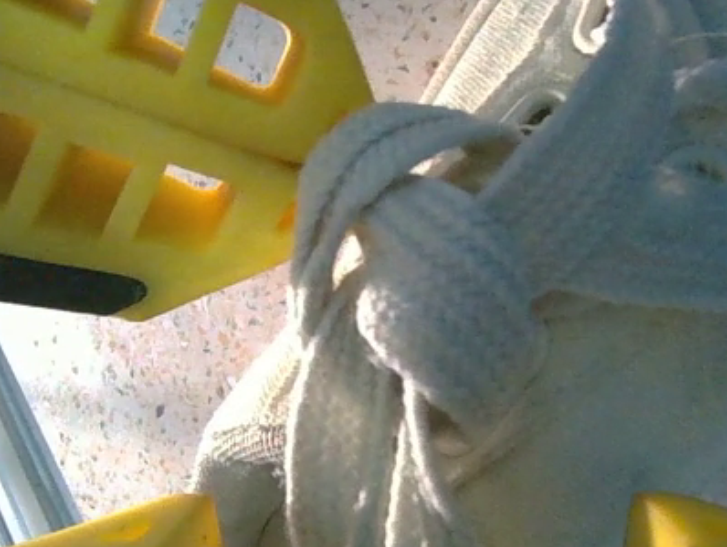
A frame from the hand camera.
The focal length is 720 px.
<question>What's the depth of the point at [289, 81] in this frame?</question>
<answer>About 86 millimetres.</answer>
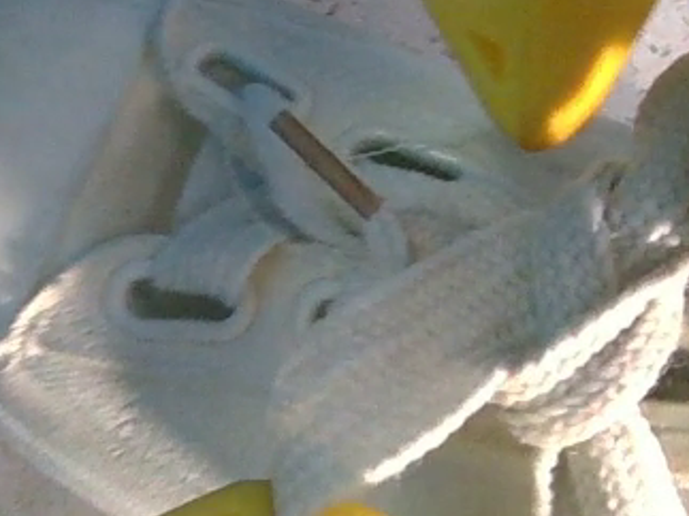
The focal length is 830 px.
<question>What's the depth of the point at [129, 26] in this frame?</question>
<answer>About 137 millimetres.</answer>
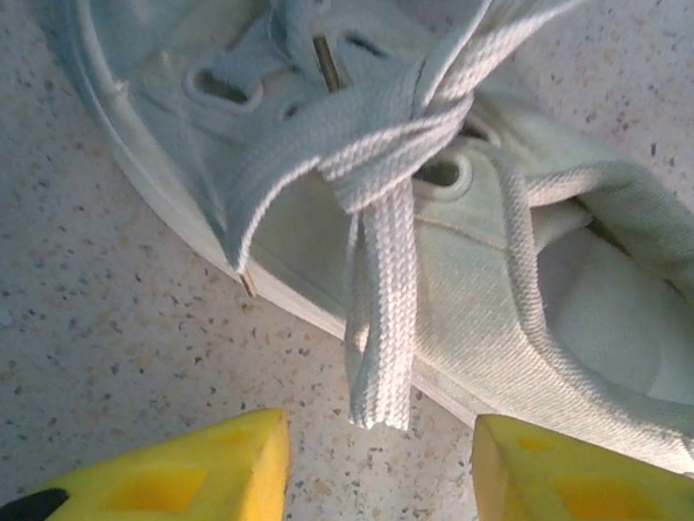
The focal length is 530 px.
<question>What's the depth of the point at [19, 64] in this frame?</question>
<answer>About 193 millimetres.</answer>
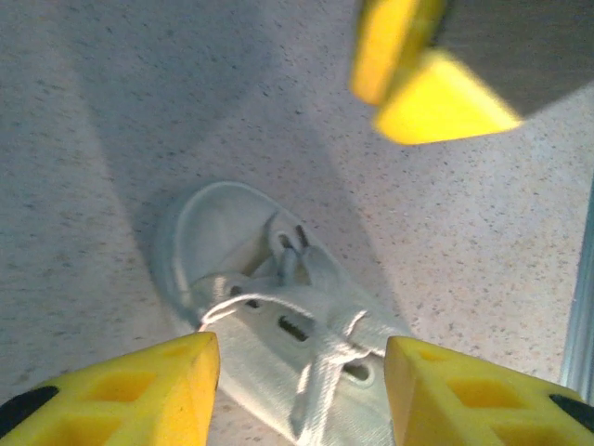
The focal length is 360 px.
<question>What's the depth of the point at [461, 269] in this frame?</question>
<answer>About 293 millimetres.</answer>
